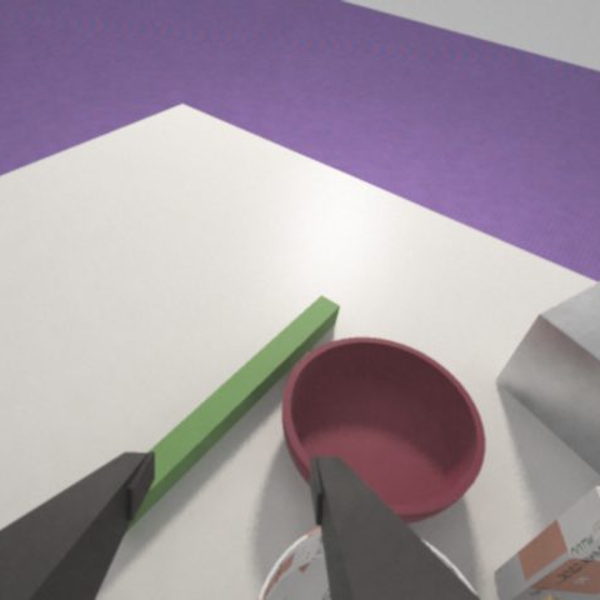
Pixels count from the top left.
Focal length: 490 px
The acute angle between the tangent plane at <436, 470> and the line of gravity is 90 deg.
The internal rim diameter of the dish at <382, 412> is 4.5 inches.
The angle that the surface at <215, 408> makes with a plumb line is 90 deg.
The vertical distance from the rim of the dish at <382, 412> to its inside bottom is 1.2 inches.
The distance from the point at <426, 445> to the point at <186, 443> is 6.1 inches.
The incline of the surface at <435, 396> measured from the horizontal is 72 deg.
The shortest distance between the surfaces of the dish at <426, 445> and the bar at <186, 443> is 0.6 inches.
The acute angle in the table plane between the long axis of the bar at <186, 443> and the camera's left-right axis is 54 deg.
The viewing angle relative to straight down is 47 deg.
